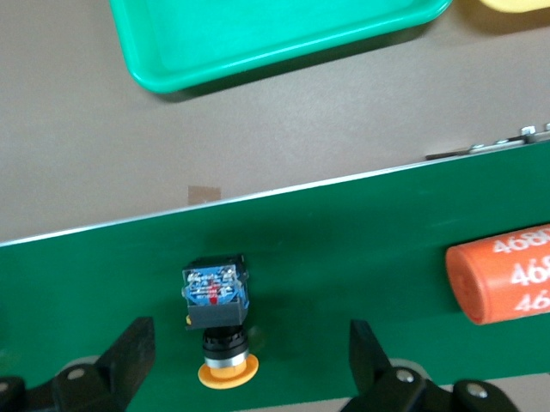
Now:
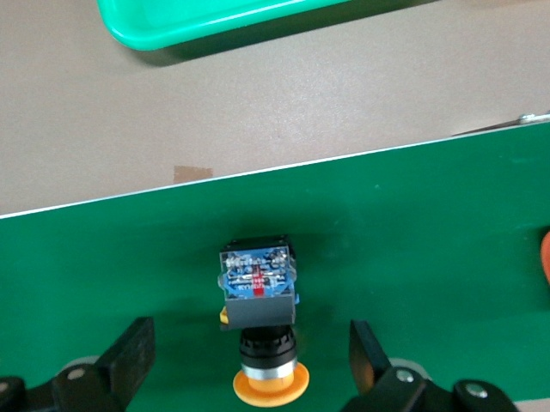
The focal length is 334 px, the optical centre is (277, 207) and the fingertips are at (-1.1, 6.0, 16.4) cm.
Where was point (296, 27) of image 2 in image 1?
[289, 67]
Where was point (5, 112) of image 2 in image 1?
[47, 144]
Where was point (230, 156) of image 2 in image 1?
[236, 177]
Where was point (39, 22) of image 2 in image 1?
[76, 69]
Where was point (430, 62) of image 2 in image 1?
[405, 93]
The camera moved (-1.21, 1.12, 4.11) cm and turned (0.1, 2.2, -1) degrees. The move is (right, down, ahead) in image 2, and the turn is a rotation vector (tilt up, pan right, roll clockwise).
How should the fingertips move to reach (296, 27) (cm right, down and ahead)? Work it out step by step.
Match in image 1: (289, 67)
Lens distortion: small
With the camera's turn undone = (289, 67) rotated by (-0.1, -2.2, 1) degrees = (279, 68)
Shift in y = 68 - 27 = 41 px
Pixels from centre = 68 - 207 = -139 px
Depth = (focal length × move down - pixels from centre × move ahead) / shift = (334 × 1.12 - (-139) × 4.11) / 41 = (374.08 - (-571.29)) / 41 = 945.37 / 41 = 23.1 cm
Right of the camera = (x - centre x) × depth / focal length = (296 - 277) × 23.1 / 334 = 1.3 cm
Down from the camera = (y - centre y) × depth / focal length = (27 - 207) × 23.1 / 334 = -12.4 cm
From the fingertips = (right, down, depth) - fingertips = (1.3, -12.4, 23.1) - (-1.1, 6.0, 16.4) = (2.4, -18.4, 6.7) cm
Between the fingers? no
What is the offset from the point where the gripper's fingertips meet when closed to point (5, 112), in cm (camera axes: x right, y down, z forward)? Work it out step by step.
Match in image 1: (47, 144)
Lens distortion: small
With the camera's turn undone = (47, 144) rotated by (-0.1, -2.2, 1) degrees = (29, 139)
Shift in y = 139 - 112 = 27 px
Pixels from centre = 139 - 207 = -68 px
Depth = (focal length × move down - pixels from centre × move ahead) / shift = (334 × 1.12 - (-68) × 4.11) / 27 = (374.08 - (-279.48)) / 27 = 653.56 / 27 = 24.2 cm
Right of the camera ≈ -19.9 cm
Down from the camera ≈ -7.0 cm
From the fingertips = (right, down, depth) - fingertips = (-19.9, -7.0, 24.2) - (-1.1, 6.0, 16.4) = (-18.8, -13.0, 7.8) cm
Between the fingers? no
